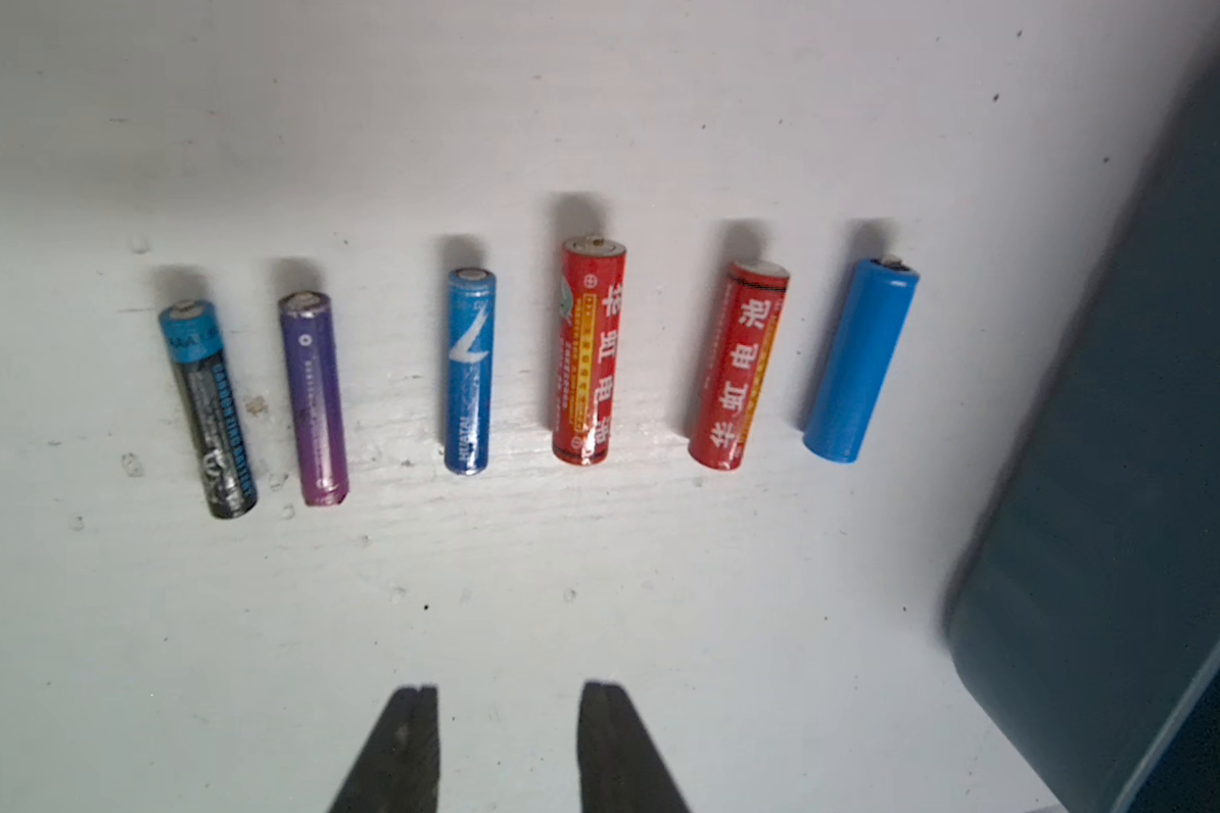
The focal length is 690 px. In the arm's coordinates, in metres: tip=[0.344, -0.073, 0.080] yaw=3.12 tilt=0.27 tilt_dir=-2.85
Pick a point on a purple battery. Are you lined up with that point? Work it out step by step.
Purple battery: at (303, 309)
Where the gripper would land: (443, 461)
Error right in the image ≈ -0.026 m
Error up in the image ≈ 0.037 m
Image right, in the arm's axes = (cos(yaw), sin(yaw)) = (cos(3.12), sin(3.12)) = (-1.000, 0.022)
Image up, in the arm's axes = (-sin(yaw), cos(yaw)) = (-0.022, -1.000)
Move = error right * image right + error up * image up = -0.026 * (-1.000, 0.022) + 0.037 * (-0.022, -1.000) = (0.025, -0.038) m
Goal = tip + move = (0.344, -0.073) + (0.025, -0.038) = (0.369, -0.111) m
Distance to move = sqrt(0.025^2 + (-0.038)^2) = 0.045 m
Lined up (within 0.02 m)? 0.045 >= 0.02, so no
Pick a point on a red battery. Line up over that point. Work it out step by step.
Red battery: at (753, 289)
Where the gripper would land: (443, 461)
Error right in the image ≈ 0.069 m
Error up in the image ≈ 0.033 m
Image right, in the arm's axes = (cos(yaw), sin(yaw)) = (cos(3.12), sin(3.12)) = (-1.000, 0.022)
Image up, in the arm's axes = (-sin(yaw), cos(yaw)) = (-0.022, -1.000)
Move = error right * image right + error up * image up = 0.069 * (-1.000, 0.022) + 0.033 * (-0.022, -1.000) = (-0.070, -0.031) m
Goal = tip + move = (0.344, -0.073) + (-0.070, -0.031) = (0.274, -0.104) m
Distance to move = sqrt((-0.070)^2 + (-0.031)^2) = 0.077 m
Lined up before moving (within 0.02 m)? 0.077 >= 0.02, so no
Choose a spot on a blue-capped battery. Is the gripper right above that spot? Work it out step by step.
Blue-capped battery: at (883, 280)
Where the gripper would land: (443, 461)
Error right in the image ≈ 0.104 m
Error up in the image ≈ 0.031 m
Image right, in the arm's axes = (cos(yaw), sin(yaw)) = (cos(3.12), sin(3.12)) = (-1.000, 0.022)
Image up, in the arm's axes = (-sin(yaw), cos(yaw)) = (-0.022, -1.000)
Move = error right * image right + error up * image up = 0.104 * (-1.000, 0.022) + 0.031 * (-0.022, -1.000) = (-0.105, -0.029) m
Goal = tip + move = (0.344, -0.073) + (-0.105, -0.029) = (0.239, -0.102) m
Distance to move = sqrt((-0.105)^2 + (-0.029)^2) = 0.109 m
Lined up (within 0.02 m)? 0.109 >= 0.02, so no
